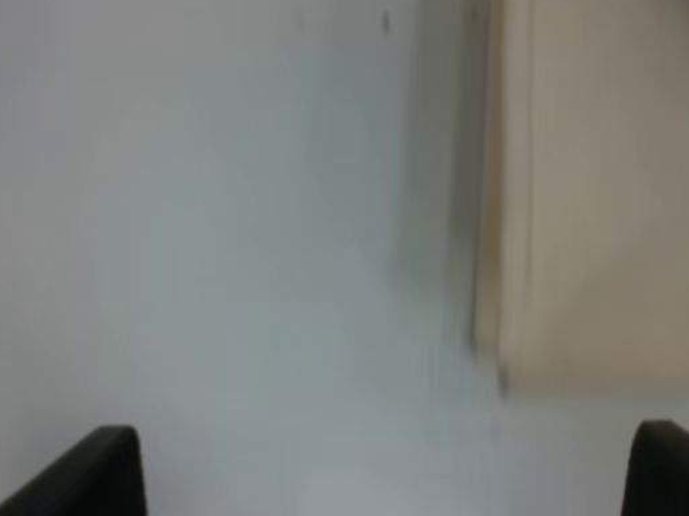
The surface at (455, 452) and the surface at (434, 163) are 12.1 cm apart.
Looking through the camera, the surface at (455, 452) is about 33.9 cm away.
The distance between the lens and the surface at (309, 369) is 33.5 cm.
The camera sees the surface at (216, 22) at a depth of 31.9 cm.
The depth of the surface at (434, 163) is 32.4 cm.
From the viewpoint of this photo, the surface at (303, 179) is 32.5 cm away.
